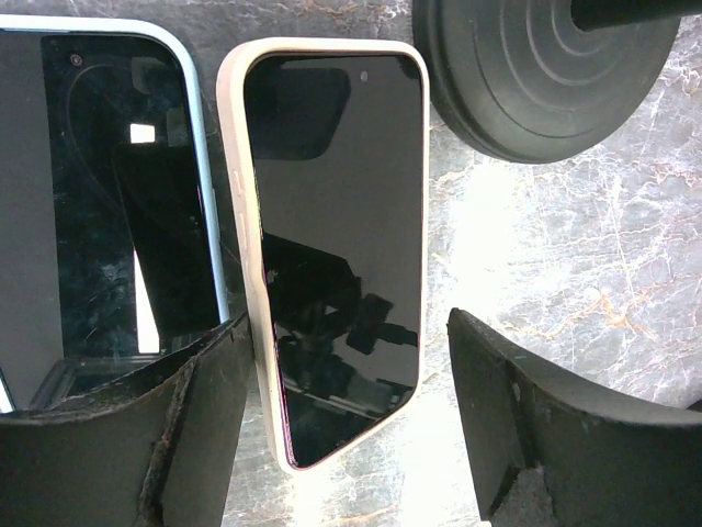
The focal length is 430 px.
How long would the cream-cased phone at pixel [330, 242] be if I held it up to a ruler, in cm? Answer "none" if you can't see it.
15.1 cm

